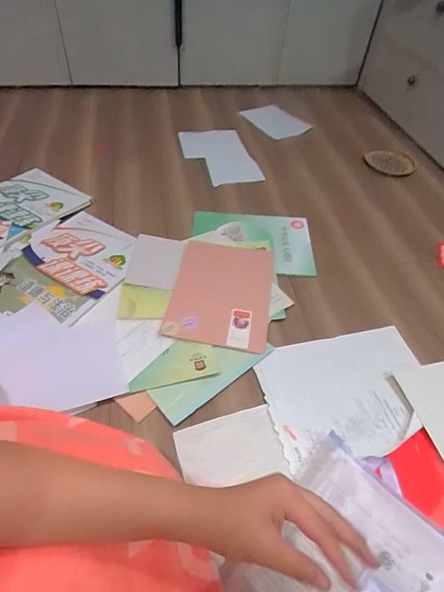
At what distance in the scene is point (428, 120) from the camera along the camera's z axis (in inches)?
44.65

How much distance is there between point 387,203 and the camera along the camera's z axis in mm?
1107

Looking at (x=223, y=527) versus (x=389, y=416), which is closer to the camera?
(x=223, y=527)

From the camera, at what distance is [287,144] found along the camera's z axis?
116.4 centimetres

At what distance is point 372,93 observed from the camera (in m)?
1.42

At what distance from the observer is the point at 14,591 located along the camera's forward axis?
0.30 meters

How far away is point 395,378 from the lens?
2.071 ft

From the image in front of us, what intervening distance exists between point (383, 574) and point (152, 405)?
0.34 meters

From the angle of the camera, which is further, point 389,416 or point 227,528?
point 389,416

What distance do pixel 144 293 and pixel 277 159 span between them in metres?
0.70

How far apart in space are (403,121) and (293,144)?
0.39 m

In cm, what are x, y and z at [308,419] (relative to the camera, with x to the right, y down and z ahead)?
(13.0, 18.6, 57.3)

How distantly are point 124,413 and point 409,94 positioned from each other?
1.28 metres

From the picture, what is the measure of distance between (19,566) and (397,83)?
5.538ft

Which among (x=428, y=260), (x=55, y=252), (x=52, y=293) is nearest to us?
(x=52, y=293)

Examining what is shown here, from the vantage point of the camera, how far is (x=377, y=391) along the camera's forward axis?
0.61 metres

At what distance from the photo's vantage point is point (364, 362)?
642 millimetres

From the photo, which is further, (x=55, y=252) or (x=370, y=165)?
(x=370, y=165)

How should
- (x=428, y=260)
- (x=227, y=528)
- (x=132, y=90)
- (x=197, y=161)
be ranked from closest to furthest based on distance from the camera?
(x=227, y=528), (x=428, y=260), (x=197, y=161), (x=132, y=90)

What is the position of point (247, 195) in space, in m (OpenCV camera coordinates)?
(0.080, -0.319, 1.210)

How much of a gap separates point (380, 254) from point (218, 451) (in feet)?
1.85

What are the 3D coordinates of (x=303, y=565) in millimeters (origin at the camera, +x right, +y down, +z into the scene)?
(64, 209, 296)

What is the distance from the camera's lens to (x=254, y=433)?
55.4 centimetres
